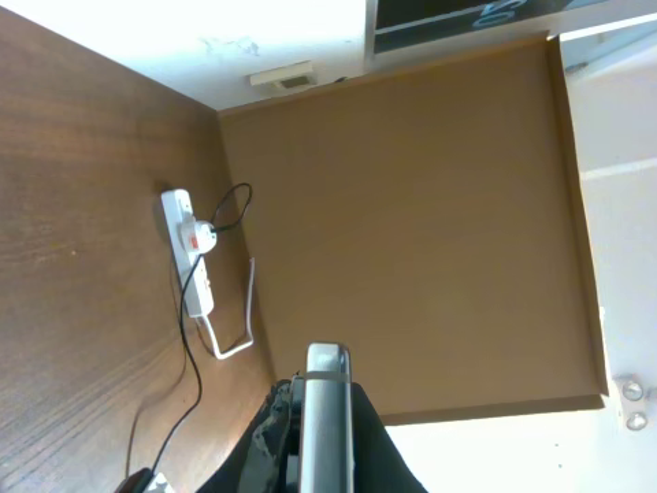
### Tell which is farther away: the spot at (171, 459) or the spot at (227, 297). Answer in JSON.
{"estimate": "spot at (227, 297)"}

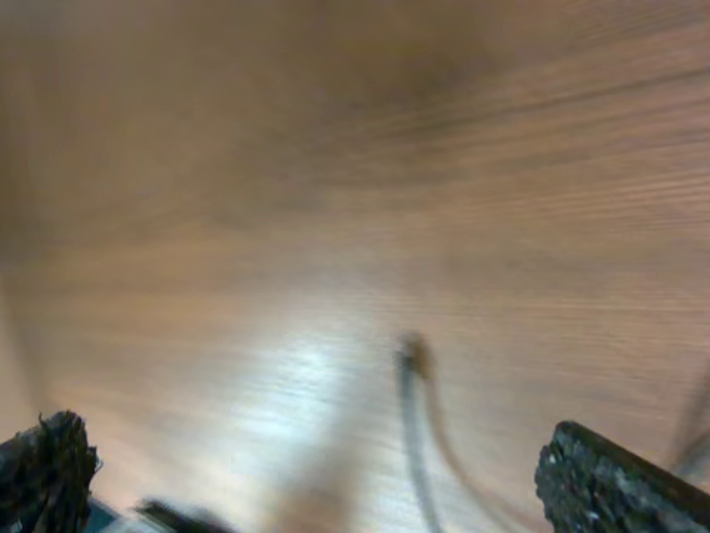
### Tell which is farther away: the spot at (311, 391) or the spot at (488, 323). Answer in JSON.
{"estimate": "spot at (311, 391)"}

